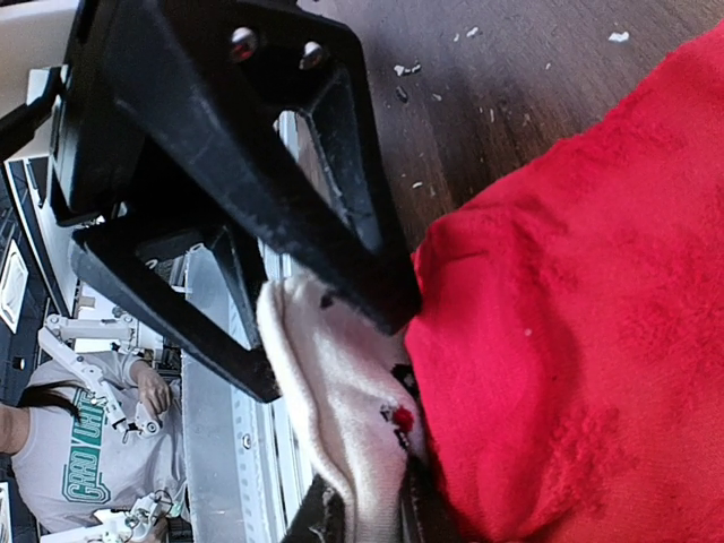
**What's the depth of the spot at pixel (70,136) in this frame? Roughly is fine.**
About 70 millimeters

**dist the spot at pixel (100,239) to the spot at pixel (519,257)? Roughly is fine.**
About 108 millimeters

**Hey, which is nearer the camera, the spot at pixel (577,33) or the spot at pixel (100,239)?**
The spot at pixel (577,33)

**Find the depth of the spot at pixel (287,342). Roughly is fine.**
About 82 millimeters

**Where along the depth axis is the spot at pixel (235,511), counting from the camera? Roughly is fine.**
About 246 millimeters

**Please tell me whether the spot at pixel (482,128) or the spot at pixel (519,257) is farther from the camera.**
The spot at pixel (482,128)

